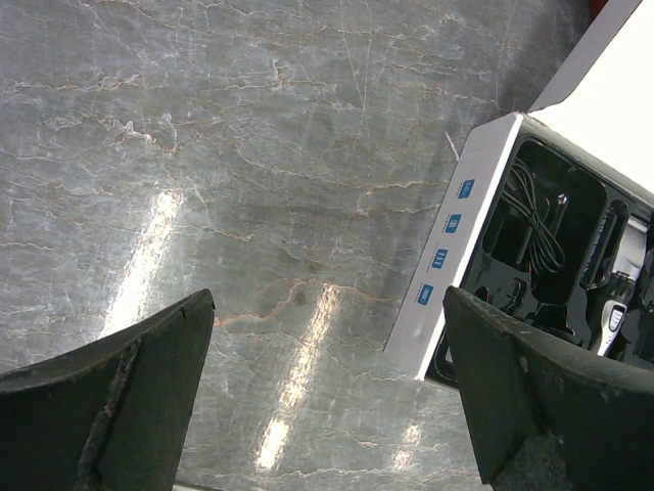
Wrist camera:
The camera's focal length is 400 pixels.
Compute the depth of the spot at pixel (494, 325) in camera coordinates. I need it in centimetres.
10.4 centimetres

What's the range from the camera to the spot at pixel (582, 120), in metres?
0.278 metres

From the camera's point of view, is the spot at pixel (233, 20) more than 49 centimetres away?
no

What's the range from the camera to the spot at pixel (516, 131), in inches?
11.2 inches

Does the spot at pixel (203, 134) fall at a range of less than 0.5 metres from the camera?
yes

